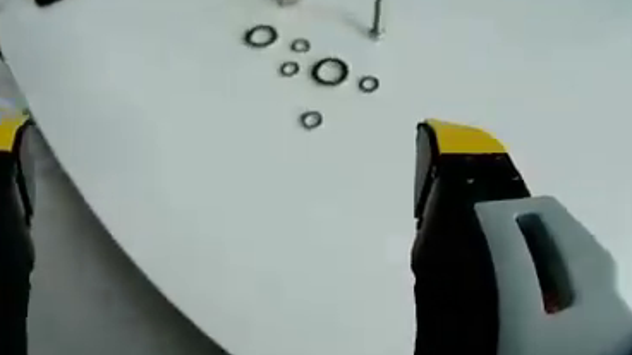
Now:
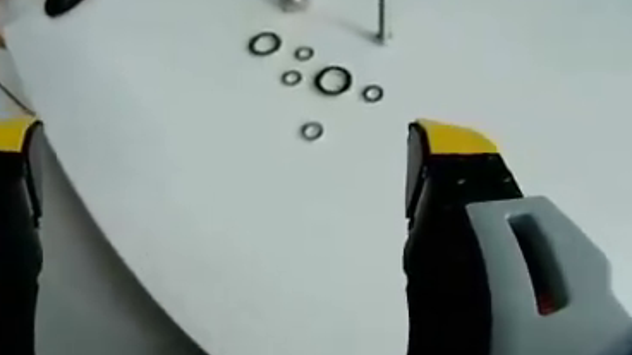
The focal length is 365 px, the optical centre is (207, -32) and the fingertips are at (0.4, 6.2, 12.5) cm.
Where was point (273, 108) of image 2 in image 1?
[270, 99]
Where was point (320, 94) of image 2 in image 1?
[318, 85]
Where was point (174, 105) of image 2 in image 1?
[170, 95]
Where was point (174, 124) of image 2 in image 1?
[171, 114]
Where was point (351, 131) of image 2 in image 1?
[349, 120]
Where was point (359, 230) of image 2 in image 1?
[362, 219]
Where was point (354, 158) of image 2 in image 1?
[353, 146]
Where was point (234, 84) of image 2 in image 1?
[230, 76]
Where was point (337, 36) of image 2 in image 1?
[333, 30]
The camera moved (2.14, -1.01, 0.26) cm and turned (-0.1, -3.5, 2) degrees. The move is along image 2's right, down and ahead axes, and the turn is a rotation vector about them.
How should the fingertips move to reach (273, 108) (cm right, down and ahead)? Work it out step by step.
Same point in image 1: (270, 99)
Lens distortion: small
Without the rotation = (270, 99) rotated by (0.1, 3.5, -2) degrees = (298, 97)
Disparity in x = 298 - 273 = 25 px
Pixels from centre = 298 - 207 = 91 px
Depth = (focal length * move right - pixels from centre * move ahead) / disparity = (365 * 2.14 - 91 * 0.26) / 25 = (781.1 - 23.66) / 25 = 757.44 / 25 = 30.3 cm
Right of the camera: about 5.9 cm
Down from the camera: about 12.5 cm
From the fingertips = (right, down, depth) - fingertips = (5.9, 12.5, 30.3) - (0.4, 6.2, 12.5) = (5.5, 6.3, 17.8) cm
Between the fingers? no
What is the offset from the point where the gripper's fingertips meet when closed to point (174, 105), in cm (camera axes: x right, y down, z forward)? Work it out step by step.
Same point in image 1: (170, 95)
Lens distortion: small
Without the rotation = (170, 95) rotated by (0.1, 3.5, -2) degrees = (197, 95)
Disparity in x = 197 - 174 = 23 px
Pixels from centre = 197 - 207 = -10 px
Depth = (focal length * move right - pixels from centre * move ahead) / disparity = (365 * 2.14 - (-10) * 0.26) / 23 = (781.1 - (-2.6)) / 23 = 783.7 / 23 = 34.1 cm
Right of the camera: about -3.2 cm
Down from the camera: about 13.5 cm
From the fingertips = (right, down, depth) - fingertips = (-3.2, 13.5, 34.1) - (0.4, 6.2, 12.5) = (-3.6, 7.3, 21.6) cm
Between the fingers? no
